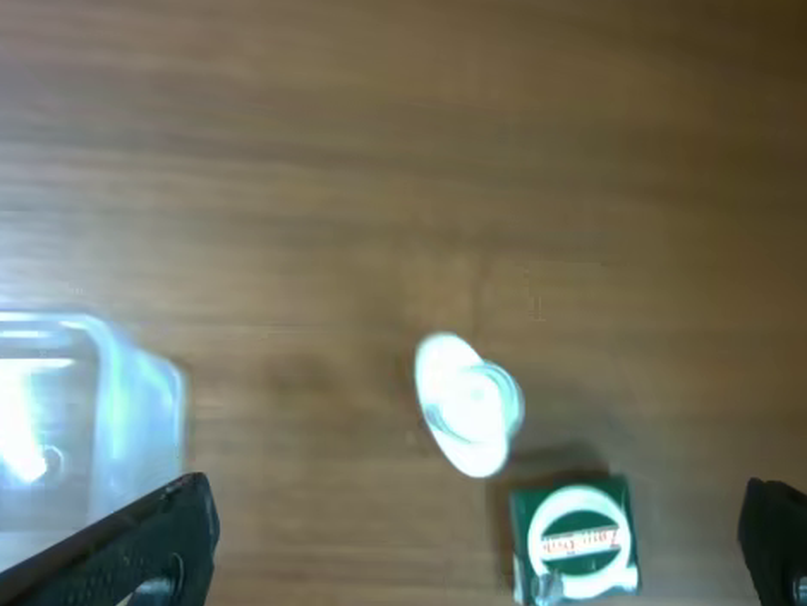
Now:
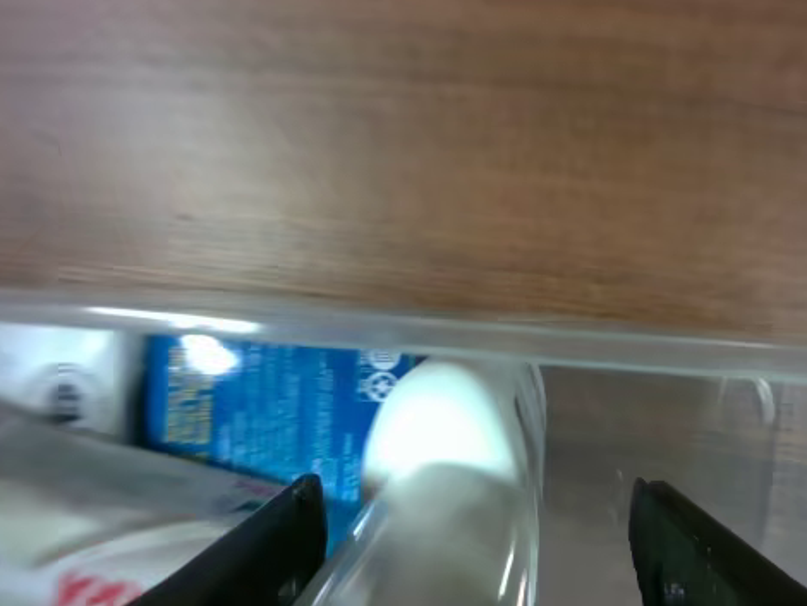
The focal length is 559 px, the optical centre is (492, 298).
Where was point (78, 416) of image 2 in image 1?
out of view
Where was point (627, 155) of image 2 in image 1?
[70, 244]
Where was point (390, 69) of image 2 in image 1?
out of view
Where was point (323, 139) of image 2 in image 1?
out of view
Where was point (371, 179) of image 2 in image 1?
out of view
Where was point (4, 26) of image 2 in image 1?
out of view
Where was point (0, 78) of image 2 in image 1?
out of view
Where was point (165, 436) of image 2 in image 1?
out of view
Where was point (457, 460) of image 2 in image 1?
out of view
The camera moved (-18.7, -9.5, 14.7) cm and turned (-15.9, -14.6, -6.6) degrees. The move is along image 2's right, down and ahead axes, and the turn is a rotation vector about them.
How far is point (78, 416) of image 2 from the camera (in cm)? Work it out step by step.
Same point in image 1: out of view, so can't triangulate
Estimated depth ~ 15.6 cm
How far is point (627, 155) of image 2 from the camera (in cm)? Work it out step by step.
Same point in image 1: (70, 244)
Lens distortion: small
Without the rotation = (70, 244) rotated by (15.9, 14.6, 6.6) degrees = (256, 60)
Parallax in x = 256 - 627 = -371 px
Pixels from centre = 256 - 492 = -236 px
Depth = (focal length * move right - pixels from centre * move ahead) / parallax = (559 * (-18.7) - (-236) * 14.7) / (-371) = (-10453.3 - (-3469.2)) / (-371) = -6984.1 / (-371) = 18.8 cm
